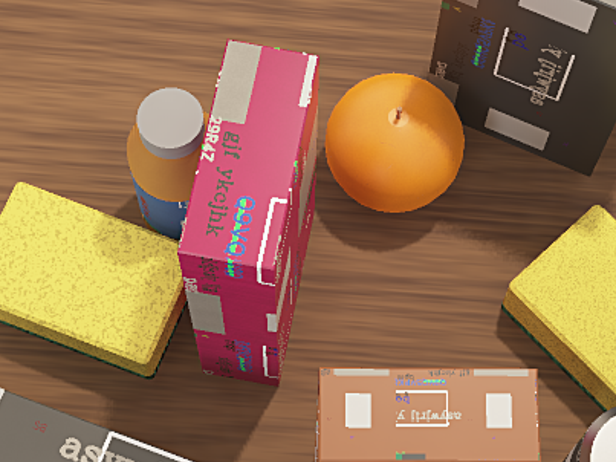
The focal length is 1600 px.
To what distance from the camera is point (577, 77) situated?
75.2cm

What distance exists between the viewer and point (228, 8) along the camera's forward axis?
0.88 meters

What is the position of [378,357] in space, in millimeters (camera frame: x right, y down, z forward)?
(36, 64, 813)

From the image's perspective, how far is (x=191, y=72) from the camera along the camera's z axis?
866 mm

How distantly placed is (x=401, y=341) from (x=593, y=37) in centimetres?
19.5

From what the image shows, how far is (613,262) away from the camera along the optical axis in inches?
31.12

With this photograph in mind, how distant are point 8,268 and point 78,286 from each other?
0.117 feet

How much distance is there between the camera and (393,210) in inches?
31.84

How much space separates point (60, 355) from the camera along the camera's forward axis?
813mm

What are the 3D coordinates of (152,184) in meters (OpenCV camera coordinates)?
(-0.073, -0.022, 0.755)

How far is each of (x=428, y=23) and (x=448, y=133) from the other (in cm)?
10.6

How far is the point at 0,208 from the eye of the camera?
0.84 meters

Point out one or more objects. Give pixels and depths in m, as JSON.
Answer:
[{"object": "box", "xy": [422, 448], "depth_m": 0.615}]

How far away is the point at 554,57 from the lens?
2.443 ft
